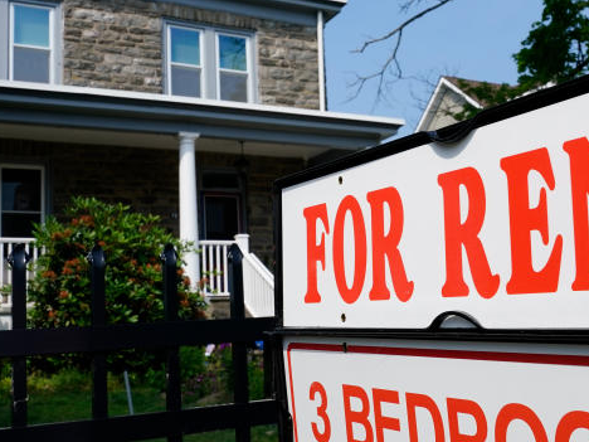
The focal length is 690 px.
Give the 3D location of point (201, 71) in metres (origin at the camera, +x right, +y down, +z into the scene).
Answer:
(-1.97, -3.24, 15.24)

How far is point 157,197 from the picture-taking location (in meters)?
14.8

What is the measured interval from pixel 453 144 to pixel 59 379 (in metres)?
8.98

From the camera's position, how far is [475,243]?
131 cm

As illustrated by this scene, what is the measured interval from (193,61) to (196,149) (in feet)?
6.48

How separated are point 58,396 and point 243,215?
7261mm

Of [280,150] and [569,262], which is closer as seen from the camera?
[569,262]

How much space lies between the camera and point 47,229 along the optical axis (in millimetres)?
10389

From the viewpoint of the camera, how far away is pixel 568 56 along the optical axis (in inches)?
456

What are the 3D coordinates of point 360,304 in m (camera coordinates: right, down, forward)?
(0.16, 0.19, 1.62)

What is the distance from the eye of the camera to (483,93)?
12.6m

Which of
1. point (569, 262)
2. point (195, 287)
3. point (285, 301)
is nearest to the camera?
point (569, 262)

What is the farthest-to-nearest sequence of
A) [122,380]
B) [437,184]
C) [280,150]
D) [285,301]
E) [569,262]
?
[280,150] > [122,380] > [285,301] > [437,184] > [569,262]

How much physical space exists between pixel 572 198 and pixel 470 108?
12923 mm

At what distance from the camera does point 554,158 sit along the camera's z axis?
1.17m

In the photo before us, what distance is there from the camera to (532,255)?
46.9 inches

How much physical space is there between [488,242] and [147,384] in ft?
27.7

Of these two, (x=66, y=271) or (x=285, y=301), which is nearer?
(x=285, y=301)

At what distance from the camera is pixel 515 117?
1.26 m

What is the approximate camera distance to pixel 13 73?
535 inches

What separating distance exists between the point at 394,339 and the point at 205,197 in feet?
46.6

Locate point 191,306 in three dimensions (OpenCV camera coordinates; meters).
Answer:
(-1.55, 1.31, 10.90)

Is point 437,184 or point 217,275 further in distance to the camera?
point 217,275
